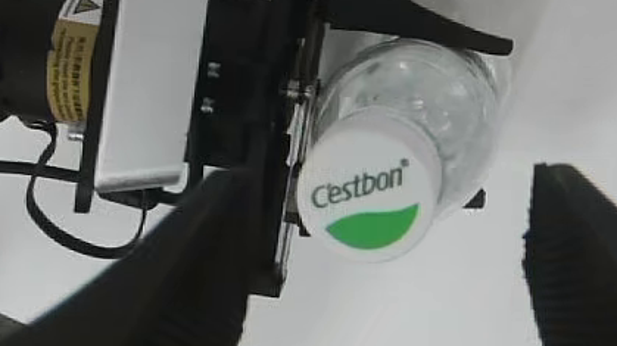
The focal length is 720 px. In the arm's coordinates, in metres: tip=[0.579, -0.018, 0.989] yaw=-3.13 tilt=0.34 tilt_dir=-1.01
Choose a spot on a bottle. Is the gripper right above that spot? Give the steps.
Bottle: at (405, 122)
Going straight down, the gripper lands at: (420, 160)
Error right in the picture ≈ -0.004 m
Error up in the picture ≈ 0.008 m
Picture right, in the arm's axes = (cos(yaw), sin(yaw)) = (cos(-3.13), sin(-3.13)) = (-1.000, -0.012)
Picture up, in the arm's axes = (-sin(yaw), cos(yaw)) = (0.012, -1.000)
Move = error right × picture right + error up × picture up = -0.004 × (-1.000, -0.012) + 0.008 × (0.012, -1.000) = (0.004, -0.008) m
Target = tip + move = (0.579, -0.018) + (0.004, -0.008) = (0.583, -0.026) m
Length of the move = √(0.004² + (-0.008)²) = 0.009 m
Lined up (within 0.02 m)? 0.009 < 0.02, so yes
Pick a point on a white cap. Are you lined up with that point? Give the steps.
White cap: at (370, 177)
Going straight down, the gripper lands at: (420, 160)
Error right in the picture ≈ -0.011 m
Error up in the picture ≈ -0.004 m
Picture right, in the arm's axes = (cos(yaw), sin(yaw)) = (cos(-3.13), sin(-3.13)) = (-1.000, -0.012)
Picture up, in the arm's axes = (-sin(yaw), cos(yaw)) = (0.012, -1.000)
Move = error right × picture right + error up × picture up = -0.011 × (-1.000, -0.012) + (-0.004) × (0.012, -1.000) = (0.011, 0.004) m
Target = tip + move = (0.579, -0.018) + (0.011, 0.004) = (0.590, -0.014) m
Length of the move = √(0.011² + 0.004²) = 0.012 m
Lined up (within 0.02 m)? 0.012 < 0.02, so yes
